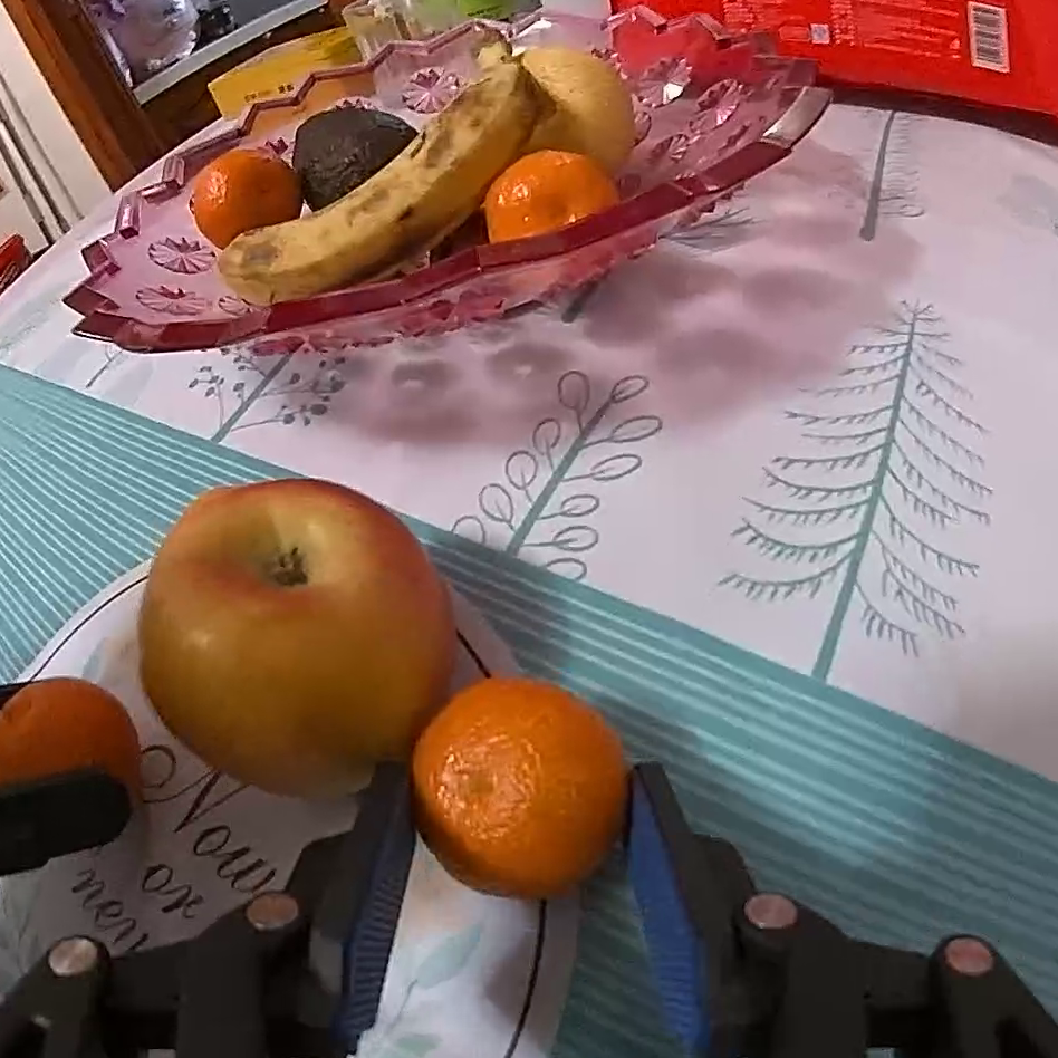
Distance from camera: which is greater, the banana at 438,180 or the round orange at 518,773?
the banana
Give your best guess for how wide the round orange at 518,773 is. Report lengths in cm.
approx. 3.6 centimeters
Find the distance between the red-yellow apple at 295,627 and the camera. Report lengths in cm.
approx. 10.7 centimeters
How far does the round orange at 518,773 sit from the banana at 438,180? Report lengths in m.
approx. 0.166 meters
